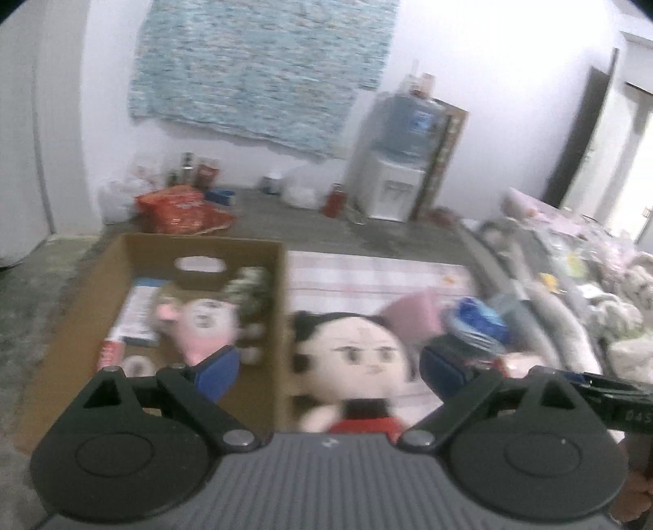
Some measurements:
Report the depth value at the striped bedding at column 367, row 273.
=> Roughly 62.9 cm.
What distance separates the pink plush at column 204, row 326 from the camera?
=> I'd say 37.4 cm.
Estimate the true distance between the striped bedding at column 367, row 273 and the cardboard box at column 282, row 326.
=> Just about 31.8 cm.
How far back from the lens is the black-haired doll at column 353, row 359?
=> The black-haired doll at column 353, row 359 sits about 33.9 cm away.
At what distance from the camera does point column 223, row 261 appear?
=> Estimated at 48.0 cm.
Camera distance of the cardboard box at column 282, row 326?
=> 34.9 cm, roughly.
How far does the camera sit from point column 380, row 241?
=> Its depth is about 162.3 cm.
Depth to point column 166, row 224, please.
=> Somewhere near 116.8 cm.
